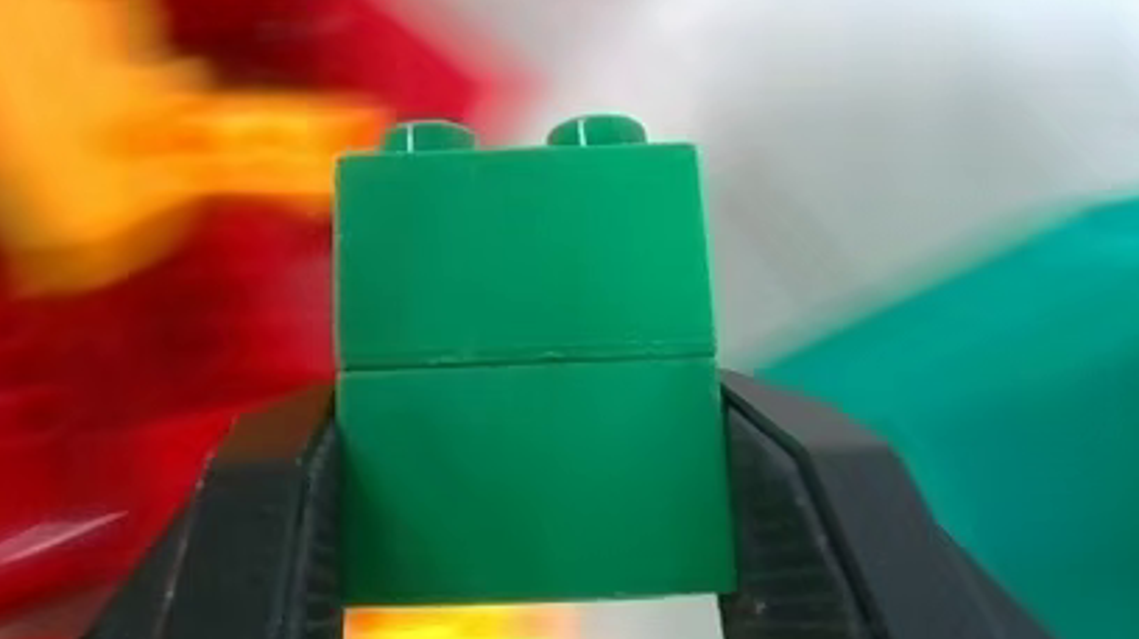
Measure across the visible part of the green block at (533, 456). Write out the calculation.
Real size ≈ 1.8 cm
Endpoints: (530, 367), (540, 601)
Size in the image = √((540 − 530)² + (601 − 367)²) = 234 px
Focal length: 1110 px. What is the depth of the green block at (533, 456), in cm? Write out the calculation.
Depth = focal length × real size ÷ size in the image = 1110 × 1.8 ÷ 234 = 8.5 cm
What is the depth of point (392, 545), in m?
0.09
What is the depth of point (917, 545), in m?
0.07
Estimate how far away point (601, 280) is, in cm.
9.0
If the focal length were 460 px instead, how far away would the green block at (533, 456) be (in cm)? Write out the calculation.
Depth = focal length × real size ÷ size in the image = 460 × 1.8 ÷ 234 = 3.5 cm
